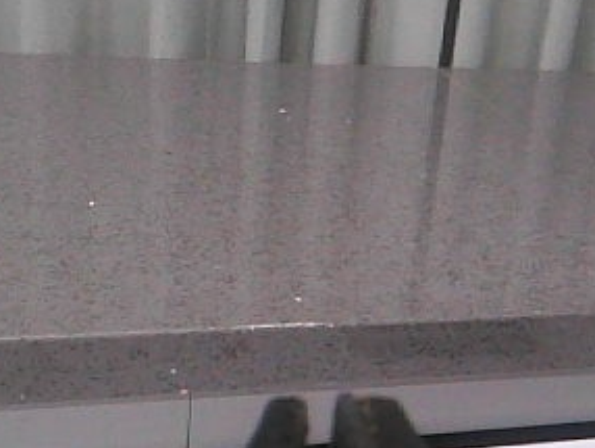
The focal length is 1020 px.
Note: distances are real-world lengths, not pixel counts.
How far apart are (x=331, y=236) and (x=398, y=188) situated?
11.9 centimetres

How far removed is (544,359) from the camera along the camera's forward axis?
611 mm

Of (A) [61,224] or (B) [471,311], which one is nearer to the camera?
(B) [471,311]

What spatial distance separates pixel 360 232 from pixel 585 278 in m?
0.152

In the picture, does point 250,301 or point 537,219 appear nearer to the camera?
point 250,301

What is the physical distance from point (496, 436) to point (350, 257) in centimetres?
14.5

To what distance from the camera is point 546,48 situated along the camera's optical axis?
4.026 ft

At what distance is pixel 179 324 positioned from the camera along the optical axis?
557mm

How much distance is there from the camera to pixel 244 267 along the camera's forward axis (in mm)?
630

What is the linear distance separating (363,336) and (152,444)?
0.134 metres

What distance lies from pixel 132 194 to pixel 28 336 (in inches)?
8.42

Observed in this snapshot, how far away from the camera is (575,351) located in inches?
24.15

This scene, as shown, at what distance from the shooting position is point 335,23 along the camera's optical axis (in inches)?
45.50

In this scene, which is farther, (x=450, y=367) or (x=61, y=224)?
(x=61, y=224)

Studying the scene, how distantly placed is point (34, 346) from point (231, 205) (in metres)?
0.227

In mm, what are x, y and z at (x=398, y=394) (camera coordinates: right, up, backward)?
(59, -100, -596)

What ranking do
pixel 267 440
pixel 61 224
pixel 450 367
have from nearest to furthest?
pixel 267 440 → pixel 450 367 → pixel 61 224

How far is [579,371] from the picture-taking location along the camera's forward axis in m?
0.619

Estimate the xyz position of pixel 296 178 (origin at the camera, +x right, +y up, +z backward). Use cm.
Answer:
(-0.1, 3.5, -79.1)

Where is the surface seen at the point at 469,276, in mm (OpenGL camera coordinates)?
(109, -33, -646)

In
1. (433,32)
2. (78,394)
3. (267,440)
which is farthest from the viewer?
(433,32)

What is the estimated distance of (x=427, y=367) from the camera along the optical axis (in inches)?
23.42

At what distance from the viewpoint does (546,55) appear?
1.230m
